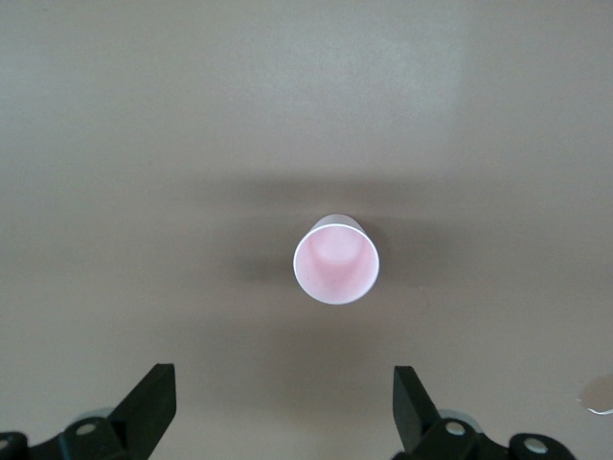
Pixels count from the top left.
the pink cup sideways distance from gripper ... right 0.04 metres
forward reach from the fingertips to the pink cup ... 0.25 metres
